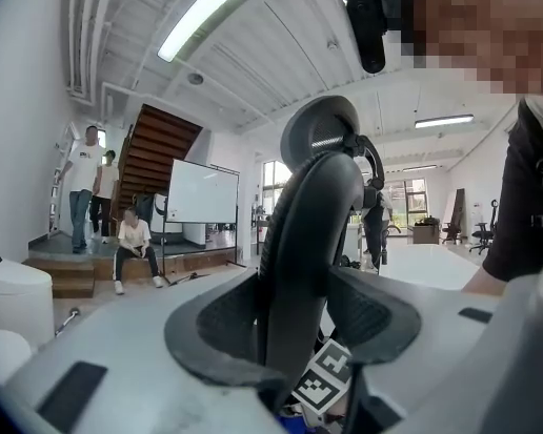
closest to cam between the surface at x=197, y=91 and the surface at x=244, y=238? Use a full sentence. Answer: In the depth comparison of the surface at x=197, y=91 and the surface at x=244, y=238, the closer one is the surface at x=197, y=91.
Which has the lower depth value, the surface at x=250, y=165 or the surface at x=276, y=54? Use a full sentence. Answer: Of the surface at x=250, y=165 and the surface at x=276, y=54, the camera is closer to the surface at x=276, y=54.
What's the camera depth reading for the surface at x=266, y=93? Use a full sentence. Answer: The depth of the surface at x=266, y=93 is 2.08 metres.
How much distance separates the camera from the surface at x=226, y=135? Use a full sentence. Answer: The camera sees the surface at x=226, y=135 at a depth of 3.07 metres.
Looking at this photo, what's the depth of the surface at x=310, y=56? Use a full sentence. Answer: Along the camera's viewing axis, the surface at x=310, y=56 is 1.31 metres out.
